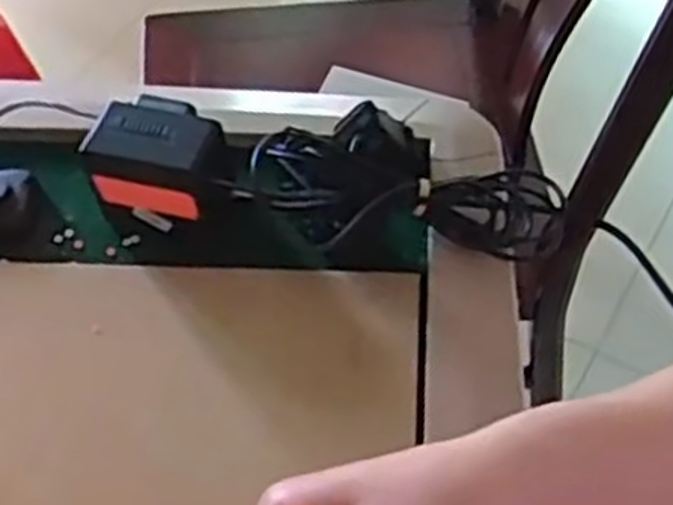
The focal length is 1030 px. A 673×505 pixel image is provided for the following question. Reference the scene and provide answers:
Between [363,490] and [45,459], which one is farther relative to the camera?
[45,459]

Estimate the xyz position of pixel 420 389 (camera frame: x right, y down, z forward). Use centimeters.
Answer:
(4.8, 7.8, 58.9)

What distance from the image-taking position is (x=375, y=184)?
0.607 meters

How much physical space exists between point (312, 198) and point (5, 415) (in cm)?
21.5

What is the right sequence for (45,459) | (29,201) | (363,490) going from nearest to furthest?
(363,490) < (45,459) < (29,201)

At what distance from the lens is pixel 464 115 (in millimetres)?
699

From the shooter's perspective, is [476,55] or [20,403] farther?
[476,55]

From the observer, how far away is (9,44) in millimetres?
1072

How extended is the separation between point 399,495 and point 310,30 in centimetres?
93.3

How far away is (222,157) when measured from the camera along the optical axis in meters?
0.604

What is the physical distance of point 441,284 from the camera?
0.621 metres

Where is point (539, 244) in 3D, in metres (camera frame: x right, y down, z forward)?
(0.176, -0.006, 0.895)

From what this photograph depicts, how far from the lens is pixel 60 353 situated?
1.972 feet

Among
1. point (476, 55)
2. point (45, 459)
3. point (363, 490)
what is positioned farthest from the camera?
point (476, 55)

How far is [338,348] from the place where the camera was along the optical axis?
0.603 m

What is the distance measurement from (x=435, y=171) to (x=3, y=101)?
30.2cm

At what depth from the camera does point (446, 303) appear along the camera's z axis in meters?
0.619

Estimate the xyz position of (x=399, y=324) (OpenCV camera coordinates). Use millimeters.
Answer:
(37, 43, 608)

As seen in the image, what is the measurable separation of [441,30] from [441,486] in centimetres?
94.2

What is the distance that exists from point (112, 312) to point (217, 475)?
11.6cm

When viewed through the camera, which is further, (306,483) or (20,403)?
(20,403)

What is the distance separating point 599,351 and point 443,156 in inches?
32.83

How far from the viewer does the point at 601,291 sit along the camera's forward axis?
139.1 cm
